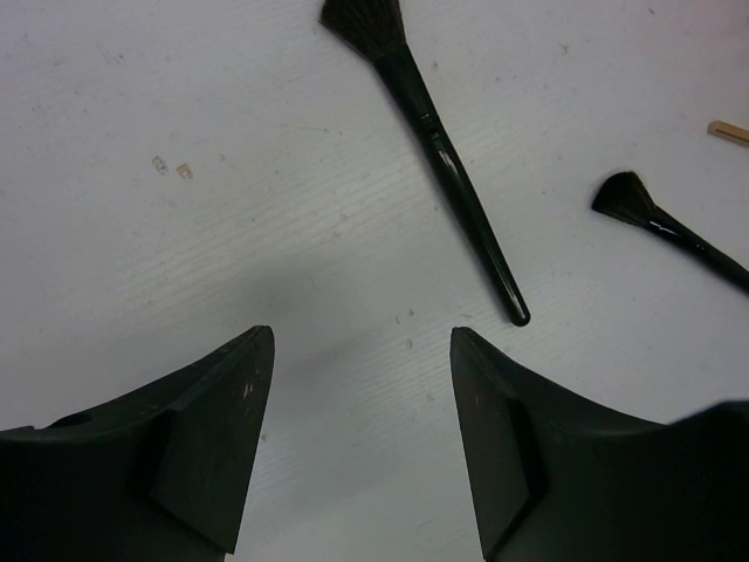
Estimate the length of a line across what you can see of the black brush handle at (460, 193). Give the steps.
Real size ~ 14.9 cm
Edges: (390, 53), (525, 324)
Size in the image = sqrt((525 - 390)**2 + (324 - 53)**2) = 303 px
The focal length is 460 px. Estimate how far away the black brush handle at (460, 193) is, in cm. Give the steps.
Depth = focal length * real size / size in the image = 460 * 14.9 / 303 = 22.6 cm
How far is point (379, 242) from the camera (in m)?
0.23
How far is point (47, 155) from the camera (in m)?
0.20
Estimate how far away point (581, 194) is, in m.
0.25
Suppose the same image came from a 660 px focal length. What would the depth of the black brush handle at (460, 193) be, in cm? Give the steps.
Depth = focal length * real size / size in the image = 660 * 14.9 / 303 = 32.5 cm
